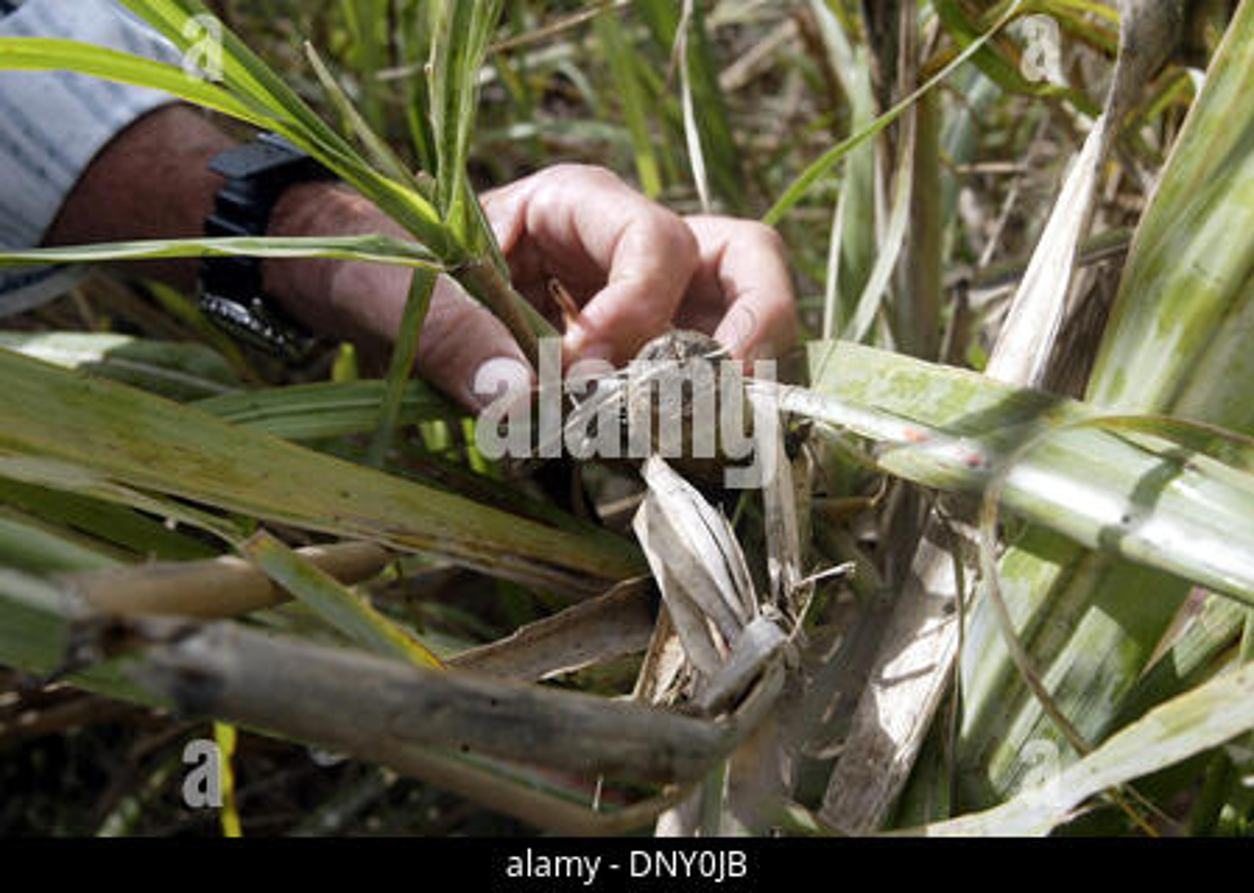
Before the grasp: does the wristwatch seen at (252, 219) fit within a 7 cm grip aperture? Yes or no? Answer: yes
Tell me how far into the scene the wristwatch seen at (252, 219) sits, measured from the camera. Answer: 46.2 cm
